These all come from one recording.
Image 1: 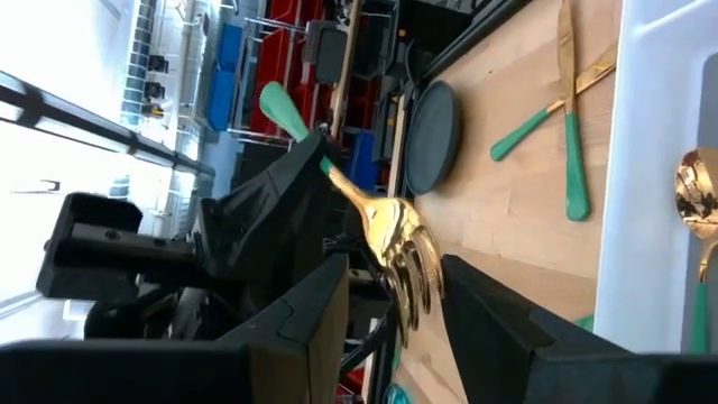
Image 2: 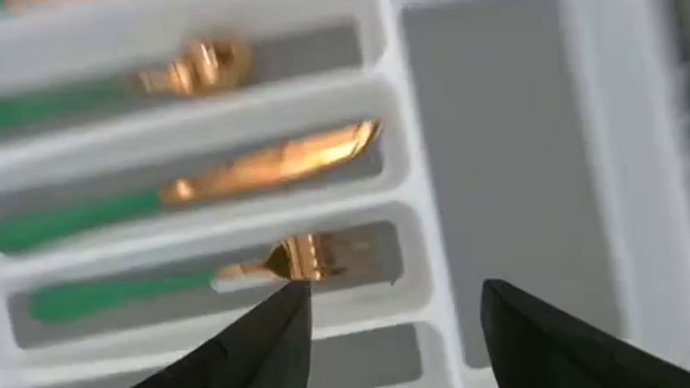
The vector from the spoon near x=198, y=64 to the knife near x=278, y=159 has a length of 7cm.
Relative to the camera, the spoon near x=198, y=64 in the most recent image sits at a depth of 25cm.
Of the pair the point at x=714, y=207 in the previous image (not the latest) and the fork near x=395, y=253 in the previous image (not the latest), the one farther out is the point at x=714, y=207 in the previous image (not the latest).
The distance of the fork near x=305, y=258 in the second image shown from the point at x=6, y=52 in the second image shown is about 19cm.
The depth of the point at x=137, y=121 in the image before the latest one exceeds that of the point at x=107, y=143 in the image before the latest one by 116cm.
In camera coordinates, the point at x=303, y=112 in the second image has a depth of 26cm.
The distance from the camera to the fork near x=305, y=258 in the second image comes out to 26cm.
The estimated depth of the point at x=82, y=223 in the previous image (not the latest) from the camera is 15cm.
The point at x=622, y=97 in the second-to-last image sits 23cm from the camera.
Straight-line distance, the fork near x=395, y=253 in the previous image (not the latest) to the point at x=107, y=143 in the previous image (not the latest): 298cm.
